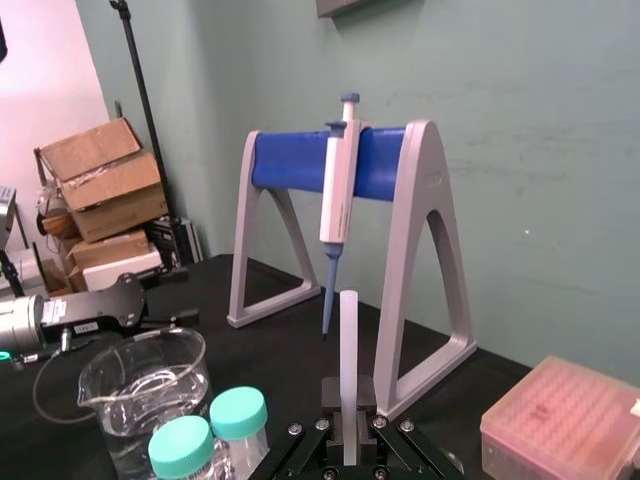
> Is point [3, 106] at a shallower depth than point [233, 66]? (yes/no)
No
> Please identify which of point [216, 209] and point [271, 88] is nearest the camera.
Point [271, 88]
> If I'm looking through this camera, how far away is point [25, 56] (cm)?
About 200.6 cm
